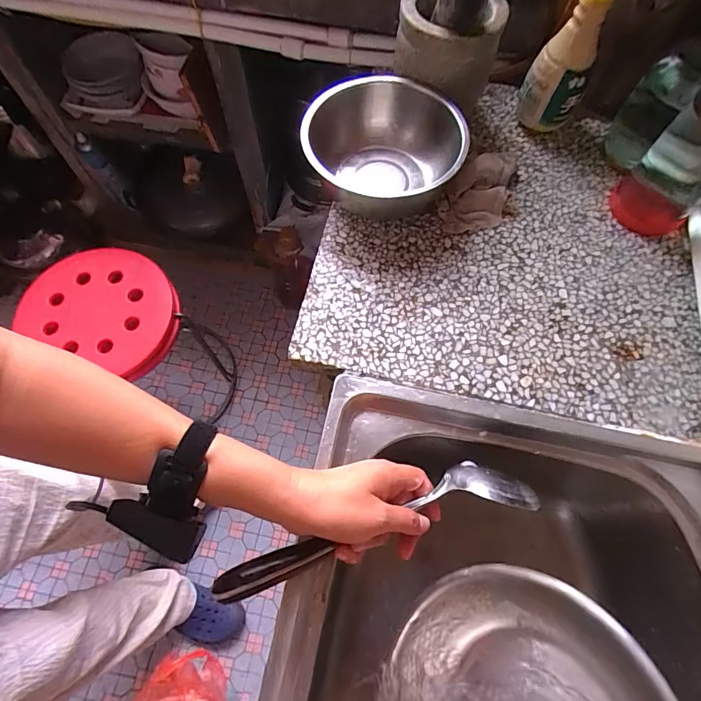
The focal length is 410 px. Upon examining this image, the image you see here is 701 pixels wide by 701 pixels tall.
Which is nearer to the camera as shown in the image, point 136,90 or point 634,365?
point 634,365

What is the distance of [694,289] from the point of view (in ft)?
1.58

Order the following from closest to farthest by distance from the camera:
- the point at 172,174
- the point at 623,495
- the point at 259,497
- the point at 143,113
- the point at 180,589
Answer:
the point at 259,497 < the point at 623,495 < the point at 180,589 < the point at 143,113 < the point at 172,174

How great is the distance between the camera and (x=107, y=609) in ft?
2.57

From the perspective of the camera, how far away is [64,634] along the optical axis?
627 millimetres

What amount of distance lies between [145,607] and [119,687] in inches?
9.78

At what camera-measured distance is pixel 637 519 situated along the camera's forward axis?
426mm

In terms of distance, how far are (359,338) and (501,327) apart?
16.0cm

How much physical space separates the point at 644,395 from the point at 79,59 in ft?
4.29

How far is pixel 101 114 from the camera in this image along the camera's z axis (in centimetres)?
105.6

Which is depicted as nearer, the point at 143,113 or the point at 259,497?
the point at 259,497

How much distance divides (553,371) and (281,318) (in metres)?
1.01

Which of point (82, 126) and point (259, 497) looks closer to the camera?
point (259, 497)

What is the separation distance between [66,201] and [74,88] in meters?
0.39

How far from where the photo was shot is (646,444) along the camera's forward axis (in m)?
0.41

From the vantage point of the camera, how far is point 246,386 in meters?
1.26

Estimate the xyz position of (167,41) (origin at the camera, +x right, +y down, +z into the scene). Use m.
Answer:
(-0.403, -0.683, 0.910)

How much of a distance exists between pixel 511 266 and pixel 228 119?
0.91 metres

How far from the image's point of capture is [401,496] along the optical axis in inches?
14.63

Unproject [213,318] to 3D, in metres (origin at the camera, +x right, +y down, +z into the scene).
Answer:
(-0.449, -0.105, 1.346)

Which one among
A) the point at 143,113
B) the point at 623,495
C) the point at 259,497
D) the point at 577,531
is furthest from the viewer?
the point at 143,113

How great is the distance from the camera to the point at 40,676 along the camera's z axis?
56.8 centimetres

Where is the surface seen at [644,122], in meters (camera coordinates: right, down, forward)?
(0.363, -0.280, 0.507)
